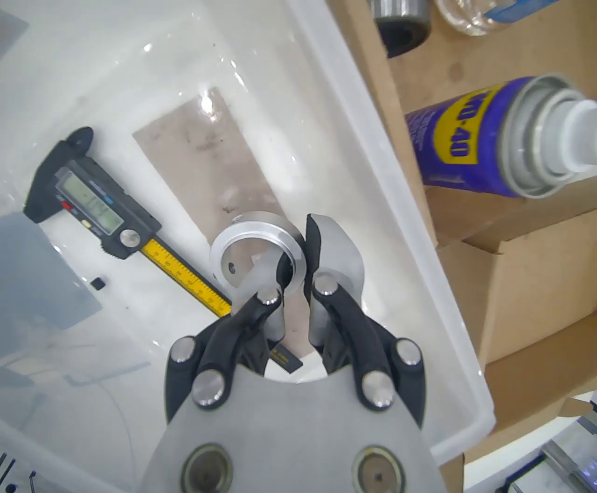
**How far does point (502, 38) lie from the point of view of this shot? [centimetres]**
About 14 centimetres from the camera.

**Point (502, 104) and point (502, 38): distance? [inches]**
About 6 inches, straight-line.

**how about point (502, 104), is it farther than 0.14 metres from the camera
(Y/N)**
N

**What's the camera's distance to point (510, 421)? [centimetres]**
I'd estimate 20 centimetres.

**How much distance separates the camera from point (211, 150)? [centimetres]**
Its depth is about 14 centimetres.

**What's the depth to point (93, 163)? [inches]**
I'd say 5 inches.

